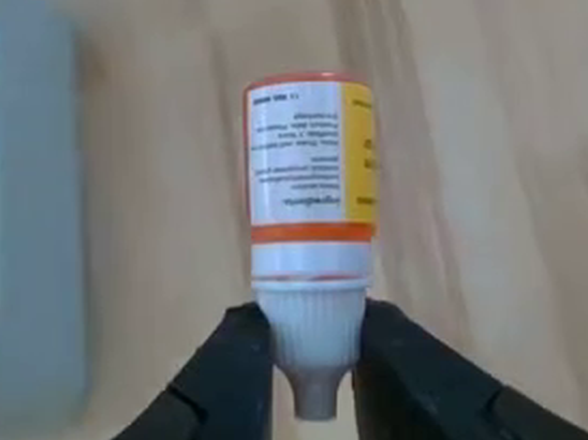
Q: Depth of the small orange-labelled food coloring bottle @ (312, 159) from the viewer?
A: 3.8 inches
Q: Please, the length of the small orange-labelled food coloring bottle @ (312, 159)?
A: 1.9 inches
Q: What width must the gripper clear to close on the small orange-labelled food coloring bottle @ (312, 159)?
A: 0.7 inches
